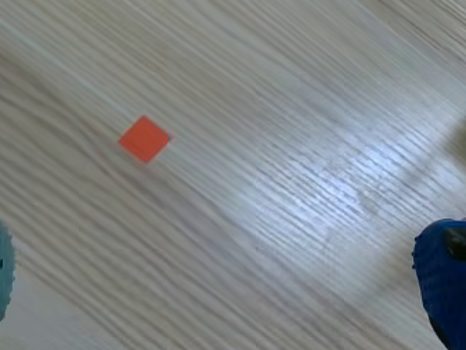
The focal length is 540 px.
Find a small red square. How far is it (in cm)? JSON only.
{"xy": [143, 140], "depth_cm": 28.5}
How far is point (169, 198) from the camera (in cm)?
28.2
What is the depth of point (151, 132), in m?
0.287
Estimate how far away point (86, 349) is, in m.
0.257
